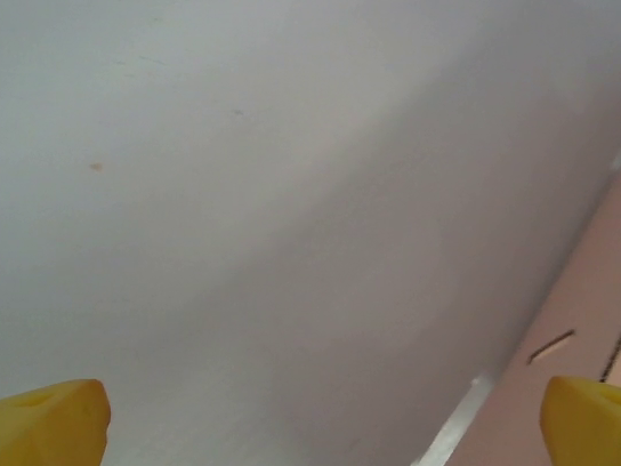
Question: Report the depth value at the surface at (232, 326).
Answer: That's 168 millimeters.

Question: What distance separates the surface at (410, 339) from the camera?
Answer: About 189 millimeters from the camera.

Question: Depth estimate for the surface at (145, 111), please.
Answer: It's roughly 175 millimeters from the lens.

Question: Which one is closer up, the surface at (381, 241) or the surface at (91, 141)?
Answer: The surface at (91, 141), by the look of it.

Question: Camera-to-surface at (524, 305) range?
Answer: Somewhere near 210 millimeters.

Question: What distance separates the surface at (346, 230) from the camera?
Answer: Roughly 190 millimeters.

